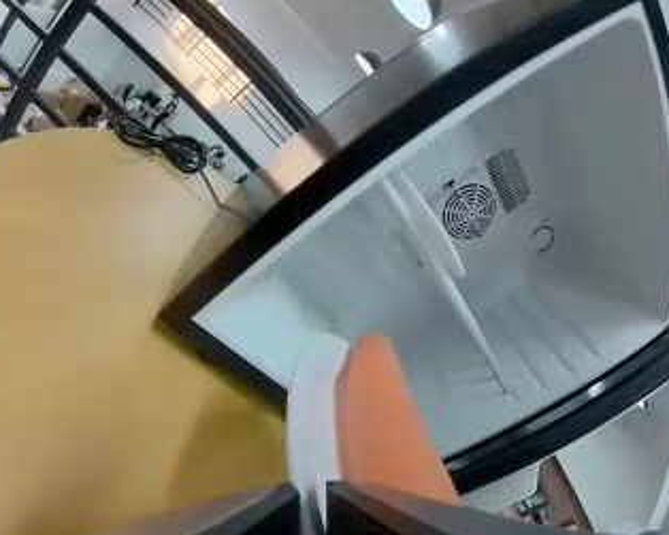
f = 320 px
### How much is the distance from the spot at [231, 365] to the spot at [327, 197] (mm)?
165 mm

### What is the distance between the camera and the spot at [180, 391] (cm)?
23.2 cm

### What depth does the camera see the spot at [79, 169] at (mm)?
287 mm

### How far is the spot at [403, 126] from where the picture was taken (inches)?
7.4 in

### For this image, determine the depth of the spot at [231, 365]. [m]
0.262 m

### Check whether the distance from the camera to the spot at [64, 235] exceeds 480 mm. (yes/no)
no

